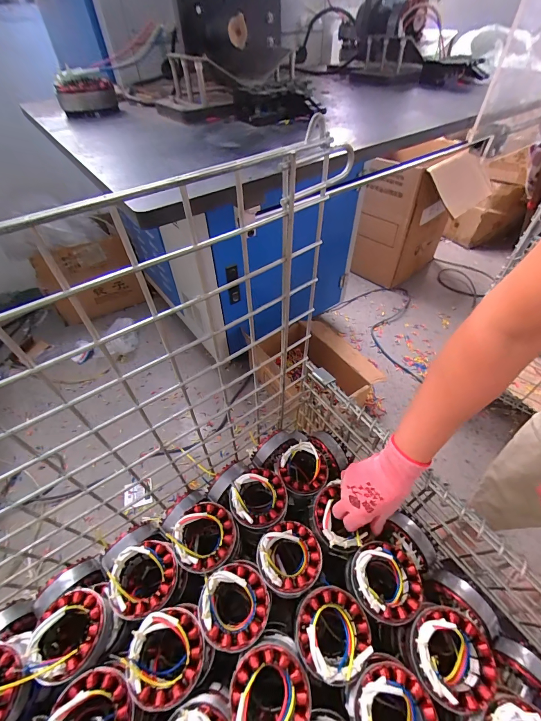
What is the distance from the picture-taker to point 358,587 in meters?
0.392

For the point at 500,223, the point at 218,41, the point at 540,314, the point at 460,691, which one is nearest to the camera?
the point at 540,314

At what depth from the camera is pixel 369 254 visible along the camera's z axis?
1303 mm

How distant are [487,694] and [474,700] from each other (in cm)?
1.5

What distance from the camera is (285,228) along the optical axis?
313 millimetres

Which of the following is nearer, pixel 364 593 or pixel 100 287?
pixel 364 593

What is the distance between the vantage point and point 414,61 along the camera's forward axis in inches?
24.55

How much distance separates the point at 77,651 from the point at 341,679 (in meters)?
0.304

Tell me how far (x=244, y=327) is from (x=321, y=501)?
0.611 m

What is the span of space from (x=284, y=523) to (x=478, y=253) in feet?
5.590

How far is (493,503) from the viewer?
1.996 ft

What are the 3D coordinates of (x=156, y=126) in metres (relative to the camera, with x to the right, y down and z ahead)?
(-0.169, -0.345, 0.465)

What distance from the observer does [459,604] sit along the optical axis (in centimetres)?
41.2

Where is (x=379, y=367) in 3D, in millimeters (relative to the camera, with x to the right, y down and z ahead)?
(397, 25, 1151)

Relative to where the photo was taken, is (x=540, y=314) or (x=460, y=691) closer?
(x=540, y=314)

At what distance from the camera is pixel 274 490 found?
0.488 meters

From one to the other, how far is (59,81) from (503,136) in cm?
70.0

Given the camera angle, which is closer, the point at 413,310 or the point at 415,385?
the point at 415,385

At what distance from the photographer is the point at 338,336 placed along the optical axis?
47.83 inches

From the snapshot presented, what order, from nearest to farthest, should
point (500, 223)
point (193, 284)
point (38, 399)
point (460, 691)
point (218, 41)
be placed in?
point (460, 691) < point (218, 41) < point (193, 284) < point (38, 399) < point (500, 223)

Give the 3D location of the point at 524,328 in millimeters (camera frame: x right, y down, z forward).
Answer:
(220, -28, 274)

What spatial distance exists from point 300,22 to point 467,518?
1.075 m

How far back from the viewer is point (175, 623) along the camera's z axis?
37.8cm
